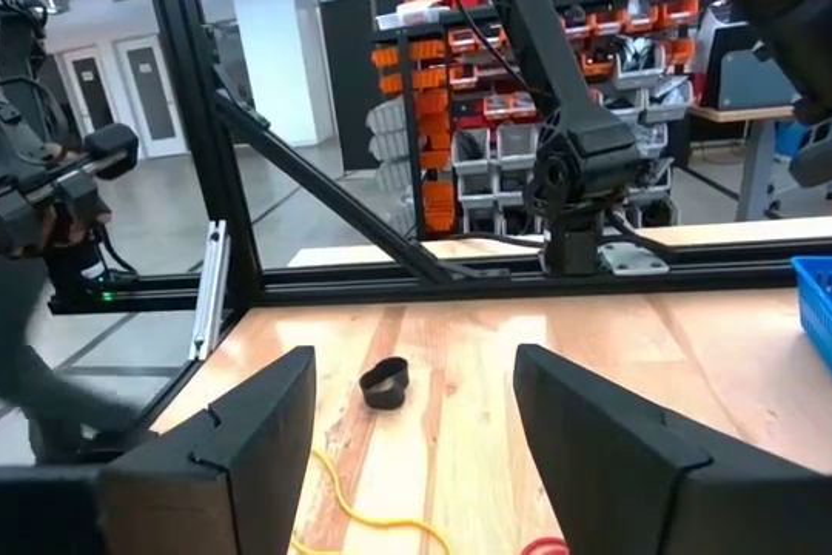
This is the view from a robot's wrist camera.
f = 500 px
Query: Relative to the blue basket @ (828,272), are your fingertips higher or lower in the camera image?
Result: In the camera image, the fingertips appear lower than the blue basket @ (828,272).
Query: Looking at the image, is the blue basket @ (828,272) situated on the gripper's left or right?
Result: Easy: right.
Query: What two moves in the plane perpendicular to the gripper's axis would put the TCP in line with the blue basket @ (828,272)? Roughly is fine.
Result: Move 35 cm right and 7 cm down.
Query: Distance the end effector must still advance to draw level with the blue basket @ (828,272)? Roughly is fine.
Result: Approximately 26 cm.
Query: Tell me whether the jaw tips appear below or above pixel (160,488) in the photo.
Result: The jaw tips appear above pixel (160,488) in the photo.
